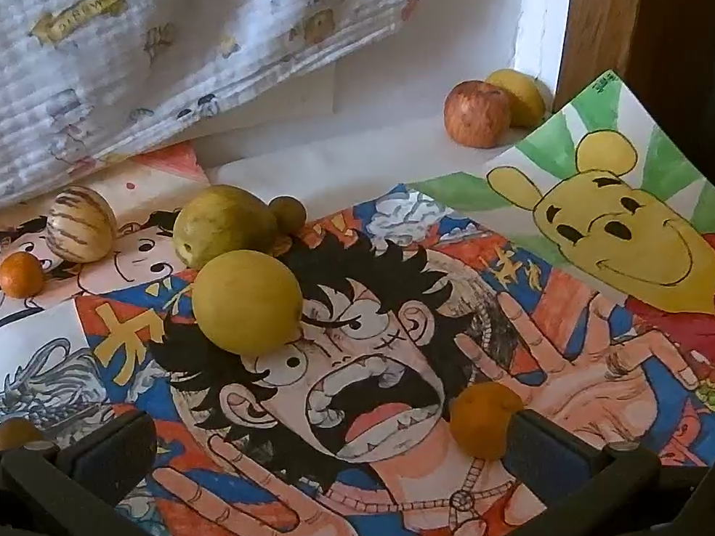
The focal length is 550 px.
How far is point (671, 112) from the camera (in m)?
0.502
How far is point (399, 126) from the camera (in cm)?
50.9
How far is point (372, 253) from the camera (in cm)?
37.0
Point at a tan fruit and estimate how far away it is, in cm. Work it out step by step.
Location: (221, 220)
Opposite edges: (174, 235), (272, 211)
Size in pixels = √((272 - 174)² + (235 - 211)²) = 101 px
True size ≈ 6.4 cm
Depth = focal length · true size / size in pixels = 550 · 6.4 / 101 = 34.9 cm
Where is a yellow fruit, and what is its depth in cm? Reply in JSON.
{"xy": [245, 295], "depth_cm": 27.5}
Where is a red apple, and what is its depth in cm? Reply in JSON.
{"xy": [476, 109], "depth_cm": 45.9}
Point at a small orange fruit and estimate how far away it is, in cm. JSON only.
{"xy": [19, 272], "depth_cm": 32.1}
